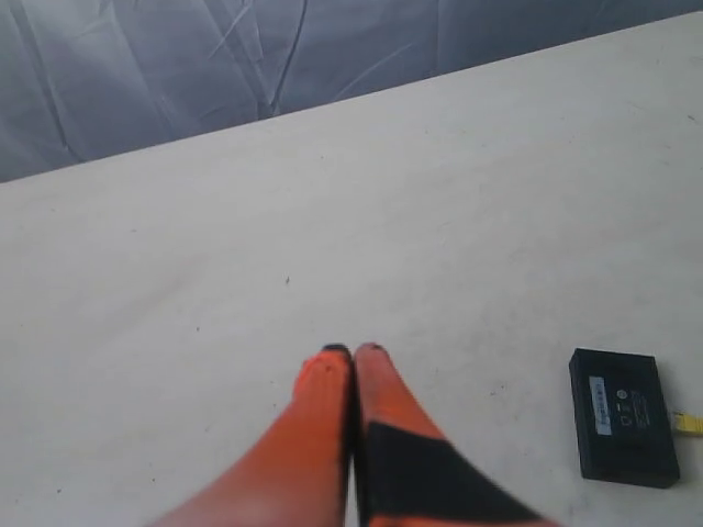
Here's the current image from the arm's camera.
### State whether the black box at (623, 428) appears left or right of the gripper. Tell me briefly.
From what I can see, right.

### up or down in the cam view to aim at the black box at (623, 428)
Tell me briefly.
Down.

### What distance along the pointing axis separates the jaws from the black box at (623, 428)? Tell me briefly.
18.5 centimetres.

